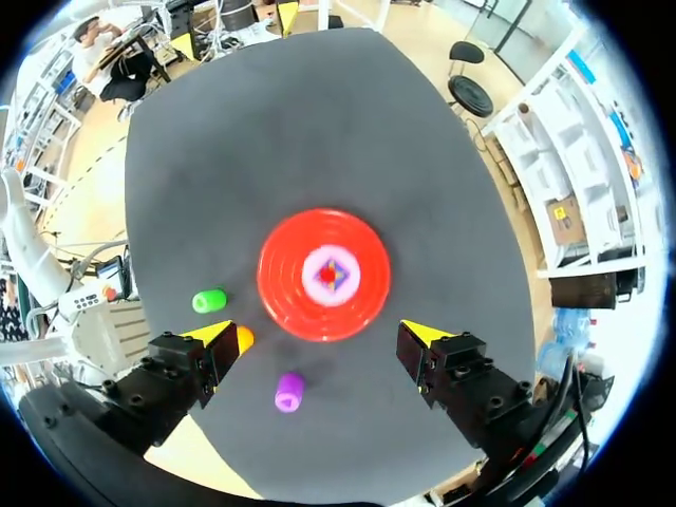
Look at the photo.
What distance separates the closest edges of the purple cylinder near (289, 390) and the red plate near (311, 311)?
Approximately 6 cm
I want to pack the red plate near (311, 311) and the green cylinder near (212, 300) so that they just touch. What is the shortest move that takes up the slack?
Approximately 5 cm
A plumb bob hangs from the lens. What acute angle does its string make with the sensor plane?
Approximately 83 degrees
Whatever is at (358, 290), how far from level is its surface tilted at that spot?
Approximately 3 degrees
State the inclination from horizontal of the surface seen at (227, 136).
Approximately 0 degrees
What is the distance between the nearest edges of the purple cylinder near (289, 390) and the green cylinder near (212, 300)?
Approximately 12 cm
